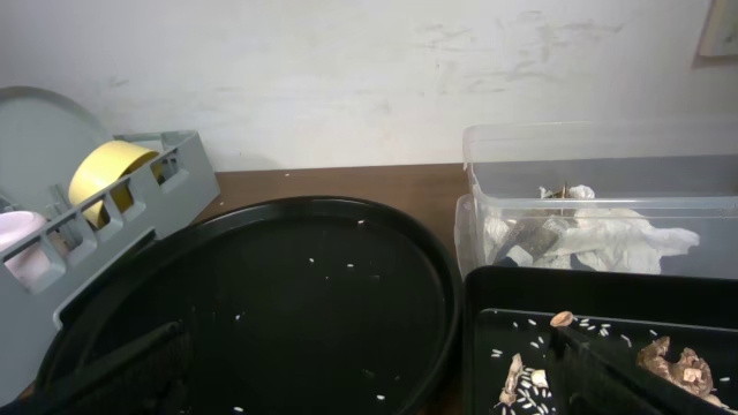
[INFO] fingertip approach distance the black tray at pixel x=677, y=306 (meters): 0.157
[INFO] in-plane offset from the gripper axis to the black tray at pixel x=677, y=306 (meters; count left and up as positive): -0.238, -0.116
